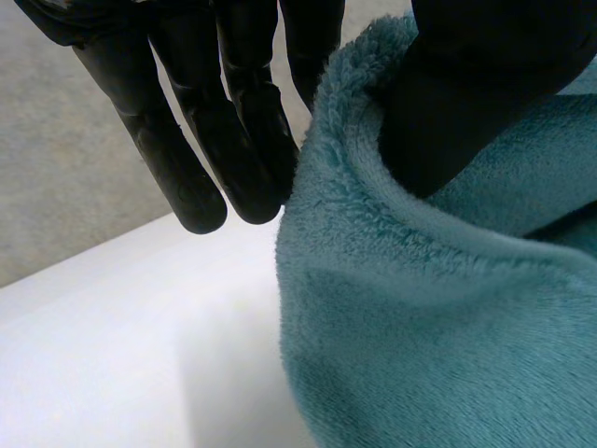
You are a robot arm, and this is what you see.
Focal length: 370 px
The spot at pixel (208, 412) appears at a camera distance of 254 mm.
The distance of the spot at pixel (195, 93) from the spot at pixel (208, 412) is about 218 mm.
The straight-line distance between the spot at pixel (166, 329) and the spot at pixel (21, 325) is 232 mm.
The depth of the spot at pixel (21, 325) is 443 mm.
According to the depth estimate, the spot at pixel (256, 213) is 131 mm from the camera.
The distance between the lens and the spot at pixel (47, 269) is 599 mm.
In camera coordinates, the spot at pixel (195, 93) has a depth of 128 mm.
